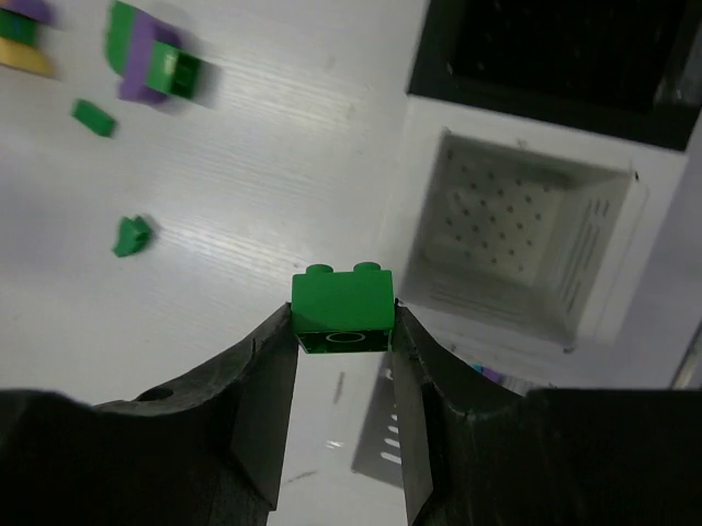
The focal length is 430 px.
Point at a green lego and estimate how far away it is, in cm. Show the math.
Pixel: (342, 309)
Edges: (292, 310), (394, 306)
Size in the image = sqrt((394 - 292)^2 + (310 - 306)^2) = 102 px
Actual size: about 3.1 cm
Distance from the camera = focal length * actual size / size in the image = 430 * 3.1 / 102 = 13.1 cm
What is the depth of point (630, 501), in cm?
2.9
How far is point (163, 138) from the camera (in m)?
0.34
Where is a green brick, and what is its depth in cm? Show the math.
Pixel: (86, 112)
Edges: (74, 105), (113, 132)
Size in the image = sqrt((113 - 74)^2 + (132 - 105)^2) = 47 px
Actual size: about 3.7 cm
Distance from the camera = focal length * actual size / size in the image = 430 * 3.7 / 47 = 33.9 cm
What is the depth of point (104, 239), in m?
0.37
